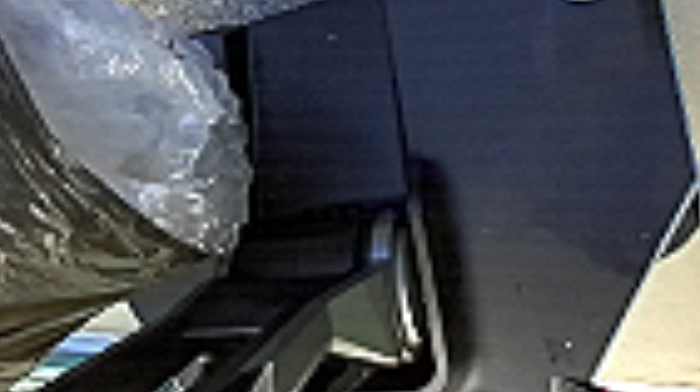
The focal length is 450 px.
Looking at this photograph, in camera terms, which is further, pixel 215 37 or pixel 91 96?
pixel 215 37

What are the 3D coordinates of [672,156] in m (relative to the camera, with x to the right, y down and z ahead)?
(0.257, -0.032, 0.354)

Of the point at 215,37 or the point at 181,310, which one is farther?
the point at 215,37

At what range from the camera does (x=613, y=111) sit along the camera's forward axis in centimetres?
36.8

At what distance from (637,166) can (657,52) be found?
0.302 ft

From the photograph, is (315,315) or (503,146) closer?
(315,315)

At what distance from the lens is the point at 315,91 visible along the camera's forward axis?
0.49 m

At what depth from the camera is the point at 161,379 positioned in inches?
9.37

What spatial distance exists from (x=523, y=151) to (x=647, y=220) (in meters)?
0.11

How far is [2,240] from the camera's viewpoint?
231mm

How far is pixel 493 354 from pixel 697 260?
382mm

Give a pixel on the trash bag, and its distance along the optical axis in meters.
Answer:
(121, 101), 0.280 meters

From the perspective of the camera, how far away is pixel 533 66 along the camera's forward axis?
38.5 cm

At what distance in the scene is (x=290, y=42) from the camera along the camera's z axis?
20.04 inches

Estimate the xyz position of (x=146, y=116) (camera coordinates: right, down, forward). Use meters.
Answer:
(-0.132, -0.052, 0.290)

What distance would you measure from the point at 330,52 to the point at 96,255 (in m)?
0.32

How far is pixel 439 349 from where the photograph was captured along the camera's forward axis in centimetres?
38.8

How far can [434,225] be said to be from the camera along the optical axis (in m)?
0.41
